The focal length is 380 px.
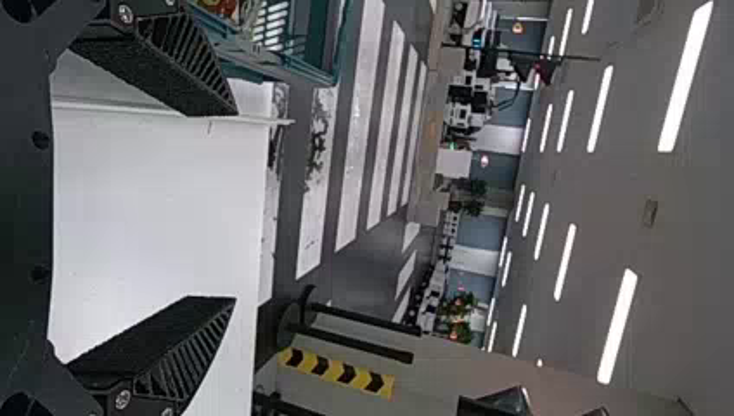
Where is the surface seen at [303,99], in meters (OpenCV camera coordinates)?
(-0.382, -0.642, 2.261)

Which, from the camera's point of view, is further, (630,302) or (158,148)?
(630,302)

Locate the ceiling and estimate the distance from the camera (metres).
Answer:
(684, 234), 2.881 metres

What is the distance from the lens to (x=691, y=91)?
315.8 cm

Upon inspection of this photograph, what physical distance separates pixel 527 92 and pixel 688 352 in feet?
36.976

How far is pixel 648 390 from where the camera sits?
2962 millimetres

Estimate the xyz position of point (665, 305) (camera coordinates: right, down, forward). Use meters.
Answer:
(2.374, 0.794, 2.958)

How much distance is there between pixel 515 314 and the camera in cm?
913.9

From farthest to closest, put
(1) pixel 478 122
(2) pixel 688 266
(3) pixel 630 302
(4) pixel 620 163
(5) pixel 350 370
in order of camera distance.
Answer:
(1) pixel 478 122 > (4) pixel 620 163 > (3) pixel 630 302 > (2) pixel 688 266 > (5) pixel 350 370

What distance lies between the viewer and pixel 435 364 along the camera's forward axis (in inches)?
105.15

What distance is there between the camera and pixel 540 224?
8243 mm

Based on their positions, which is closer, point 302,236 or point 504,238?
point 302,236

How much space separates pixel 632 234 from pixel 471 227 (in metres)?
9.634

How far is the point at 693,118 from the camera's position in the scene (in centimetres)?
306.7

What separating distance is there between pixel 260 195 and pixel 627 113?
5232mm

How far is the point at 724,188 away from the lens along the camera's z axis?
2.534 metres

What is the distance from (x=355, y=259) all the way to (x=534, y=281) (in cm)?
556.4

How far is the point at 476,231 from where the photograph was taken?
1328.9cm
